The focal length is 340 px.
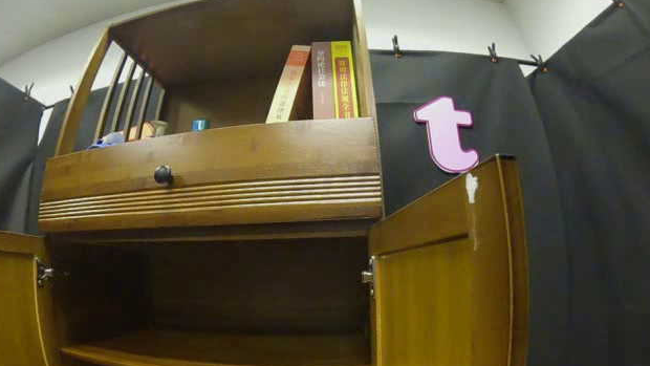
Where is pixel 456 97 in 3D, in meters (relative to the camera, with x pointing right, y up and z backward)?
(0.465, 0.362, -1.105)

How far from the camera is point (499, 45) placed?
1.80m

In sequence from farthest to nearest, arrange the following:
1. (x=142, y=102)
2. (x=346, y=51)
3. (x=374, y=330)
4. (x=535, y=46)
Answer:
1. (x=535, y=46)
2. (x=142, y=102)
3. (x=346, y=51)
4. (x=374, y=330)

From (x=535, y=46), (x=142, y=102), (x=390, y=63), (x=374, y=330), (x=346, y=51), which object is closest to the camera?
(x=374, y=330)

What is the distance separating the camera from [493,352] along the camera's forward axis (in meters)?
0.12

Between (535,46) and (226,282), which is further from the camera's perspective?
(535,46)

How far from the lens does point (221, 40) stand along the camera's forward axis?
78.4cm

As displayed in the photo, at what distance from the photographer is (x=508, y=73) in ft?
3.72

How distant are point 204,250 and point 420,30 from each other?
1918 millimetres

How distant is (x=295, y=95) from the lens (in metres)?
0.67

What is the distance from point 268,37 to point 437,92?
0.64 m

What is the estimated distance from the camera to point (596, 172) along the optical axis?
2.547 feet

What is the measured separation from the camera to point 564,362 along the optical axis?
0.72 m

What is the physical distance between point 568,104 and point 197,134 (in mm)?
1152

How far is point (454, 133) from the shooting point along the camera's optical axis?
3.448 feet

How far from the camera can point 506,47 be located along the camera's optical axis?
1.79 metres

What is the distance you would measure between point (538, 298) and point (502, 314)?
97.2 centimetres

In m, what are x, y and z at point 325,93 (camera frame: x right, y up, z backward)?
(0.001, 0.205, -0.656)

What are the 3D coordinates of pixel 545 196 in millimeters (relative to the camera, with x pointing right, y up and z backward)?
(723, -24, -931)

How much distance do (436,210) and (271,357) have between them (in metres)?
0.46

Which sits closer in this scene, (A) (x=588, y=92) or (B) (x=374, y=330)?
(B) (x=374, y=330)

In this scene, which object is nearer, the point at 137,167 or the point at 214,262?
the point at 137,167

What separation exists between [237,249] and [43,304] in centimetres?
50.3
